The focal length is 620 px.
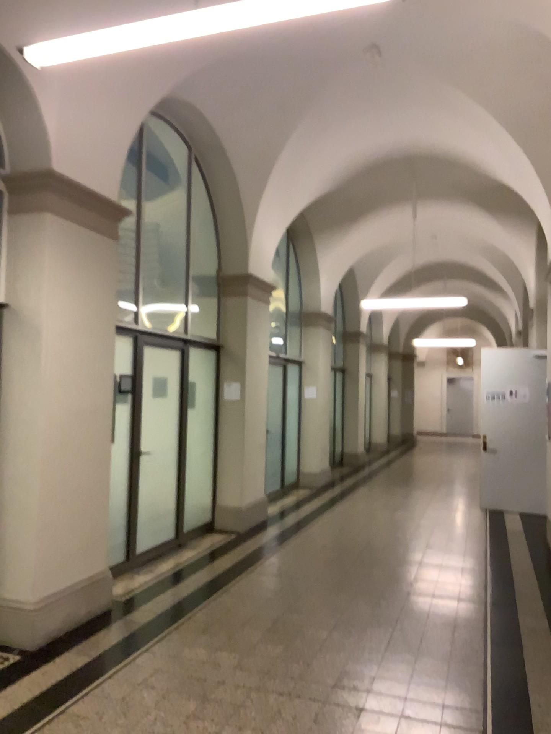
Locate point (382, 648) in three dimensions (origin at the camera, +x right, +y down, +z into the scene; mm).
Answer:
(679, 1831, 3896)

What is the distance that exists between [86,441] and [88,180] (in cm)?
187

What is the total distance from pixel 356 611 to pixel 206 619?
1.10 m

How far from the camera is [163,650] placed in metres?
3.83

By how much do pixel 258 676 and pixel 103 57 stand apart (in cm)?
407

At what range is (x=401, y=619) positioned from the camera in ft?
14.2

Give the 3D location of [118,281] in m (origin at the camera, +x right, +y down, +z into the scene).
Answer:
(-1.23, -0.61, 4.84)

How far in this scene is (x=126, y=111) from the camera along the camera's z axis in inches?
182

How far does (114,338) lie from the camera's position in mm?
4773

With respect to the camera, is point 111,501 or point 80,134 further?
point 111,501

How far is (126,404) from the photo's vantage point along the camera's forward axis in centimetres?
488

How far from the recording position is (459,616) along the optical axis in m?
4.33

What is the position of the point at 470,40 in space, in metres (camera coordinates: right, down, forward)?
(1.44, -2.35, 4.53)

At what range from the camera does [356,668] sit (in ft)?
11.9

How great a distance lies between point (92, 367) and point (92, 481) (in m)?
0.83

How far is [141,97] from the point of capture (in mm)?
4730

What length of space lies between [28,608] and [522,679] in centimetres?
301

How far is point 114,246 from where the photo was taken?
480 centimetres

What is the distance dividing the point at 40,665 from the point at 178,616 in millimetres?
942
